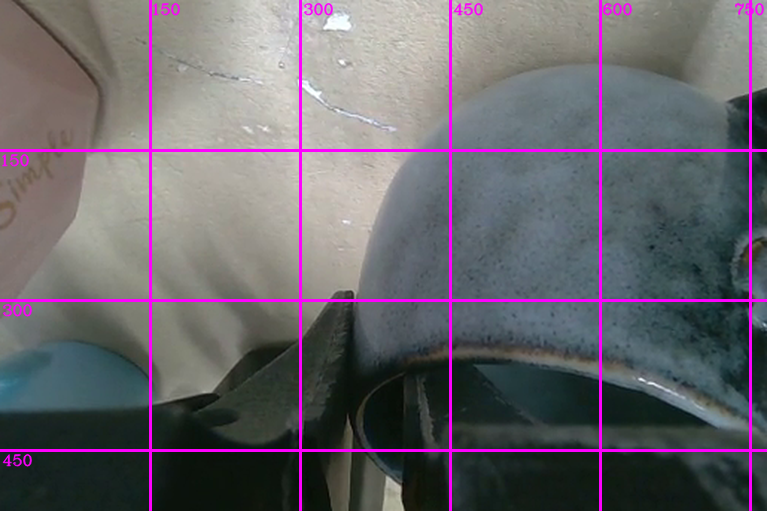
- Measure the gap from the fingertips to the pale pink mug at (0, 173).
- Distance is 3.6 in.
